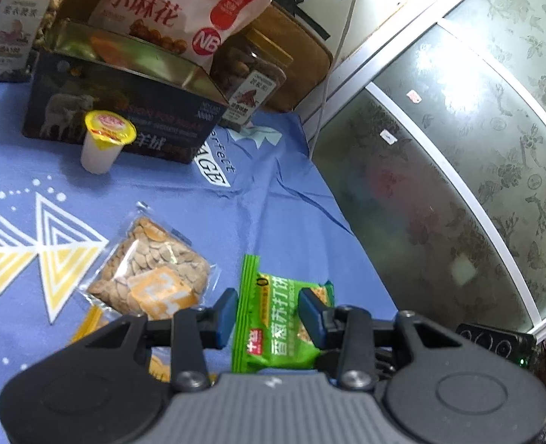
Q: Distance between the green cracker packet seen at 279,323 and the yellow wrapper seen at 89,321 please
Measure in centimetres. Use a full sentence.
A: The segment joining the green cracker packet seen at 279,323 and the yellow wrapper seen at 89,321 has a length of 11 cm.
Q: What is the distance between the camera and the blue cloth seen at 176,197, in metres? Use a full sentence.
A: The range from the camera to the blue cloth seen at 176,197 is 0.26 m.
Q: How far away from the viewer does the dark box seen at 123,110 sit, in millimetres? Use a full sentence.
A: Seen from the camera, the dark box seen at 123,110 lies at a depth of 213 mm.
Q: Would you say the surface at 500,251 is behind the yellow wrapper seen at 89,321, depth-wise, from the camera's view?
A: yes
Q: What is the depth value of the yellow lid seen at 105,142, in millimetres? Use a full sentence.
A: The camera sees the yellow lid seen at 105,142 at a depth of 180 mm.
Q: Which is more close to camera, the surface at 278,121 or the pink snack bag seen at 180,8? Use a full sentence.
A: Of the surface at 278,121 and the pink snack bag seen at 180,8, nearest the camera position is the pink snack bag seen at 180,8.
